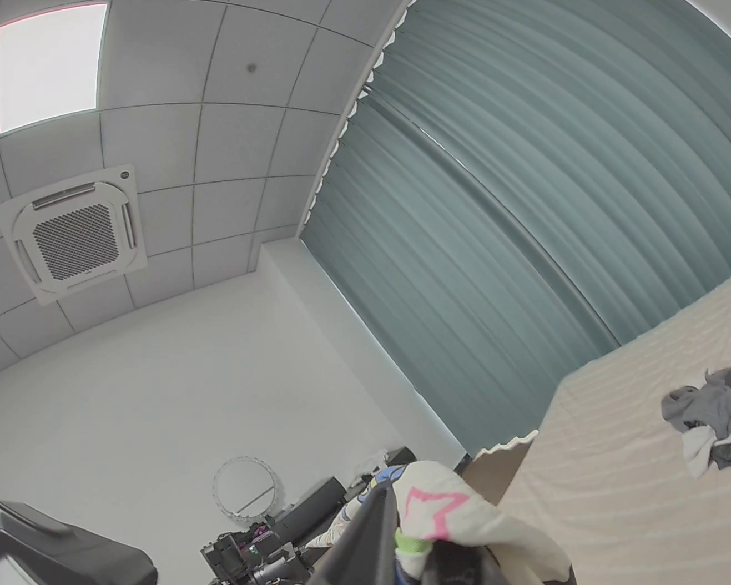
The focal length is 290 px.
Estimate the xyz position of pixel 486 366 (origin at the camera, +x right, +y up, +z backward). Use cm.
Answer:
(89.1, -53.1, -195.0)

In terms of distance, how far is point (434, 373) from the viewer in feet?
7.632

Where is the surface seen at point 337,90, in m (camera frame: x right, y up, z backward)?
(-0.249, 1.568, -2.033)

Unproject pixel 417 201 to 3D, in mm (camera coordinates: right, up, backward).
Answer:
(366, 664, -2035)

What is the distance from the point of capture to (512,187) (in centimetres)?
152.9

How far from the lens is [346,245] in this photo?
2.701 m

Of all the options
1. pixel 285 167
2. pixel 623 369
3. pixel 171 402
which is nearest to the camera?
pixel 623 369

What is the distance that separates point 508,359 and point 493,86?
176.0 cm

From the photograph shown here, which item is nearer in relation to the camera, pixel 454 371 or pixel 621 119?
pixel 621 119

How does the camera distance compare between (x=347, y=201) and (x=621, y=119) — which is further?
(x=347, y=201)

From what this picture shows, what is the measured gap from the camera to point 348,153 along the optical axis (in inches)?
94.20

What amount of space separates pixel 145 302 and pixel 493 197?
298.1 centimetres

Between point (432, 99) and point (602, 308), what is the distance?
1.696 m

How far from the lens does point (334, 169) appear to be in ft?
8.426

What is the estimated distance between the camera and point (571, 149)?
1235mm

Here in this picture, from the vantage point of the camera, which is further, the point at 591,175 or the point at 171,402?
the point at 171,402

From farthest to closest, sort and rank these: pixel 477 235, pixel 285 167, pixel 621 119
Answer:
pixel 285 167 > pixel 477 235 > pixel 621 119

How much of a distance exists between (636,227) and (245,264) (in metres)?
3.258

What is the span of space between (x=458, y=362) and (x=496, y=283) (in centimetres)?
72.2

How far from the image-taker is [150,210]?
71.68 inches

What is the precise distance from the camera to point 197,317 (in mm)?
2542

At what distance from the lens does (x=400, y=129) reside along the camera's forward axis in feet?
6.456

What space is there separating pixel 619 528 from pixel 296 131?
2751 millimetres
